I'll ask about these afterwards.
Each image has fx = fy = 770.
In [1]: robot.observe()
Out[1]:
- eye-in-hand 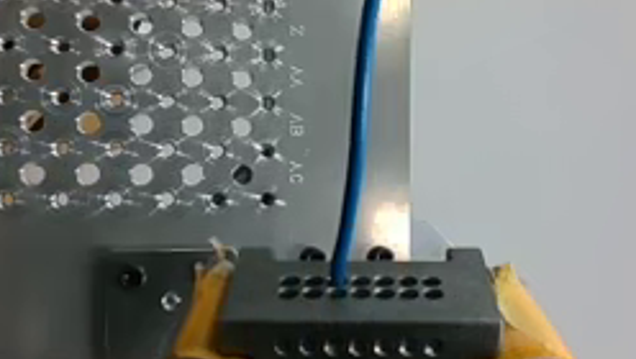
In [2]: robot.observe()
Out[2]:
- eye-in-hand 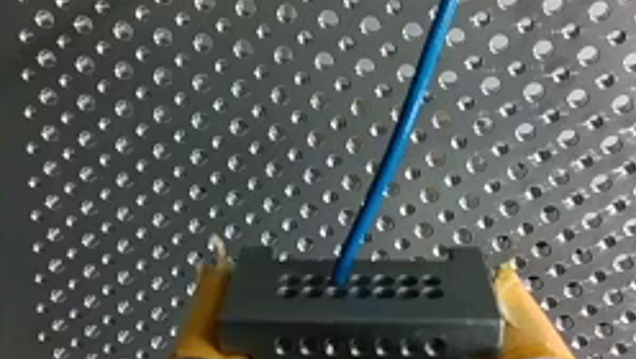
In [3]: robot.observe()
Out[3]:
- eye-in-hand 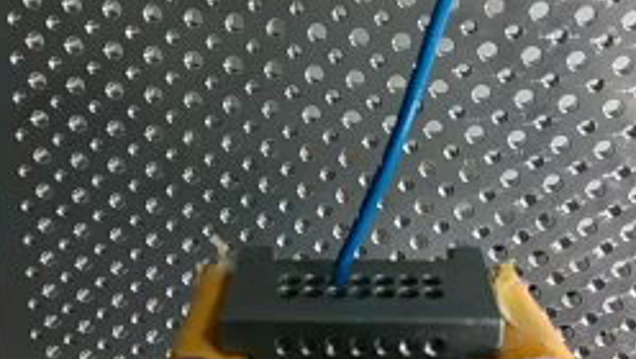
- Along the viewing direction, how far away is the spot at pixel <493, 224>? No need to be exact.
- Its depth is about 15 inches.
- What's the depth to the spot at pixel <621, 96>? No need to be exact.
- Maybe 14 inches.
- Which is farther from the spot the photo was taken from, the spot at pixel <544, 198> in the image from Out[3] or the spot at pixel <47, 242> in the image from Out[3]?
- The farther one is the spot at pixel <47, 242> in the image from Out[3].
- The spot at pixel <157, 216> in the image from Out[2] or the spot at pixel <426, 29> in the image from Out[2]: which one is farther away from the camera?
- I think the spot at pixel <157, 216> in the image from Out[2].
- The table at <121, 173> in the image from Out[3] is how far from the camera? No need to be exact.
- It's roughly 16 inches from the lens.
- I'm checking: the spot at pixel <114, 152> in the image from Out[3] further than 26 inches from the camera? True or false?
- false
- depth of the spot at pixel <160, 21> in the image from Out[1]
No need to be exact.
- 12 inches, roughly.
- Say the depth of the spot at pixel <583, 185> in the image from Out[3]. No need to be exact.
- Roughly 14 inches.
